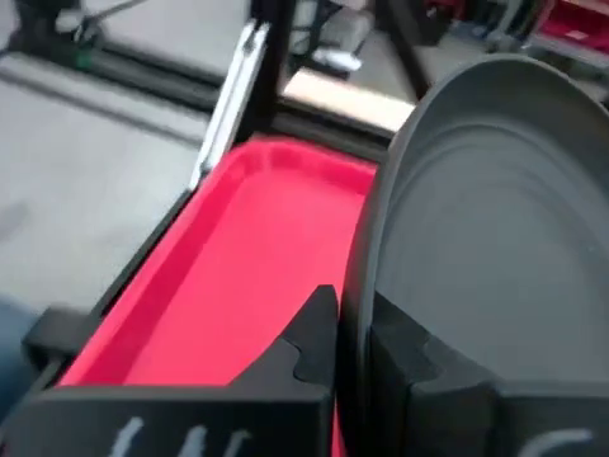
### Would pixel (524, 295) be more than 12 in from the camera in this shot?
No

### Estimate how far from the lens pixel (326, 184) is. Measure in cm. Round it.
38 cm

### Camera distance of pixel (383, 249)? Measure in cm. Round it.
12 cm

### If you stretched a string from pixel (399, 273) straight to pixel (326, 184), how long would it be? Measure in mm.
253 mm

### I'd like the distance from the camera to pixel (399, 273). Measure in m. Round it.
0.13 m

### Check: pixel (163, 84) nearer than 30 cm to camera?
No

